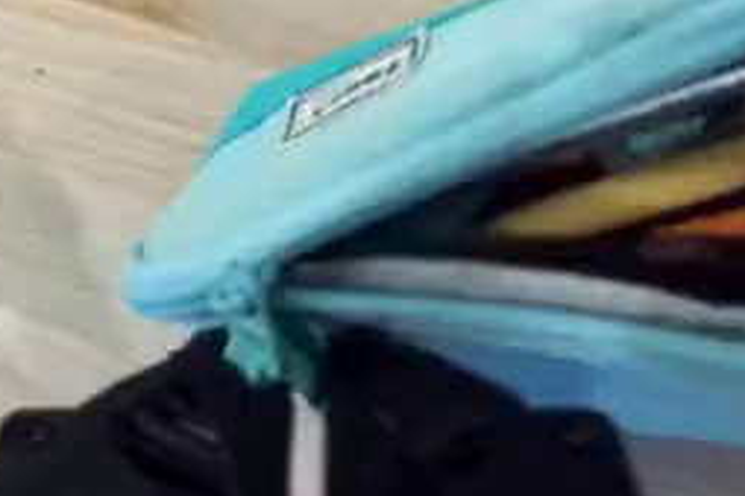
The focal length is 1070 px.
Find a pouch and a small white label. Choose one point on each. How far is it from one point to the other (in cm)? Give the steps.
Pouch: pixel (432, 107), depth ≈ 19.6 cm
Small white label: pixel (391, 66), depth ≈ 22.1 cm
Difference across the image ≈ 1.3 cm
Depth difference = 22.1 - 19.6 = 2.5 cm
Straight-line distance = sqrt(difference across the image^2 + depth difference^2) = sqrt(1.3^2 + 2.5^2) = 2.8 cm
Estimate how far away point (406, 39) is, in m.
0.23
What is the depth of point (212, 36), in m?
0.28
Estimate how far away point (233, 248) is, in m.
0.20
